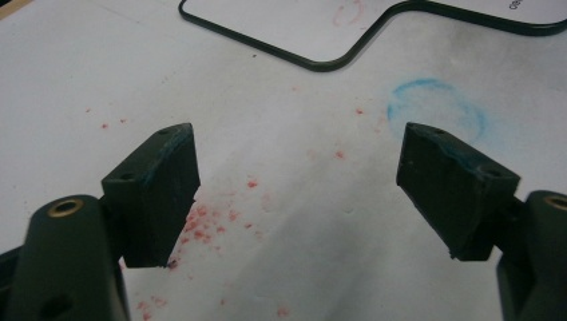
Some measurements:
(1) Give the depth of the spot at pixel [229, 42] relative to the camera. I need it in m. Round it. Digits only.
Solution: 0.21
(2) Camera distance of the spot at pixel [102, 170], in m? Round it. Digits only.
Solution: 0.16
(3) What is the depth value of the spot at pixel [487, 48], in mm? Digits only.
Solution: 163
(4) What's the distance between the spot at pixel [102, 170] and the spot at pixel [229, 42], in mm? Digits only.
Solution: 118
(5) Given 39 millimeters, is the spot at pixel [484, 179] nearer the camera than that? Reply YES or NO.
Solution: NO
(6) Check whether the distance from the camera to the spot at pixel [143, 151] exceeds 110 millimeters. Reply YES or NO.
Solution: NO
